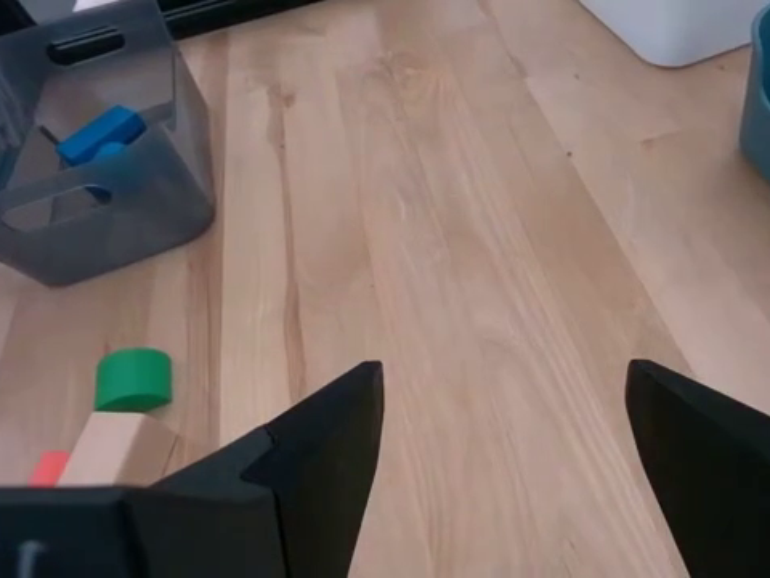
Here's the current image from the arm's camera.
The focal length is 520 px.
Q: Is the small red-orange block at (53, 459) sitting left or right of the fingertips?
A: Left.
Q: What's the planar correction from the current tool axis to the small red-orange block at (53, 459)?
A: 206mm left and 109mm down.
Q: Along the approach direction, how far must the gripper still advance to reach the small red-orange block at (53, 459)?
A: 109mm.
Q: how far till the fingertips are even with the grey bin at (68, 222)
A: 198mm.
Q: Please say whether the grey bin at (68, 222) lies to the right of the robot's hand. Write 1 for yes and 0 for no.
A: 0
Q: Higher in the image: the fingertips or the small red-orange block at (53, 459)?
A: The fingertips.
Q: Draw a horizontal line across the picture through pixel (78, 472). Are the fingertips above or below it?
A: Above.
